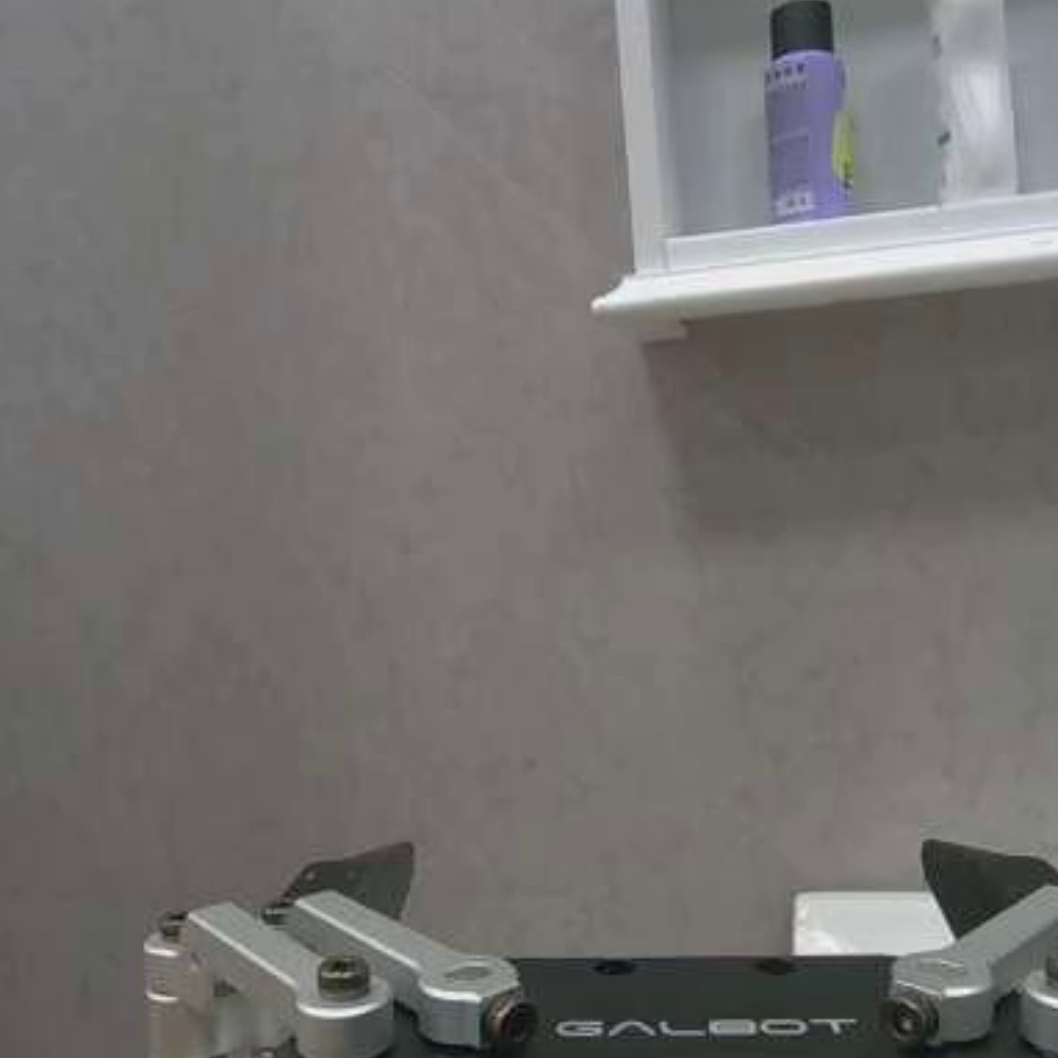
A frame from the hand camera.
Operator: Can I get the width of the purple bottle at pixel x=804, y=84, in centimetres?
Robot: 4.1cm
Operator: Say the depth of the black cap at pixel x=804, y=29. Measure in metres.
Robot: 0.581m
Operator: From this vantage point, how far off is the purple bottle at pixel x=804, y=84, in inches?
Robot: 22.8in
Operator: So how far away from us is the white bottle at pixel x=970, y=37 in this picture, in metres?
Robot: 0.550m
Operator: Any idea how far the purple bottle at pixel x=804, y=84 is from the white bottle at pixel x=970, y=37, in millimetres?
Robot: 86mm
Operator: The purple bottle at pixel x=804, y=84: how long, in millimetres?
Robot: 116mm
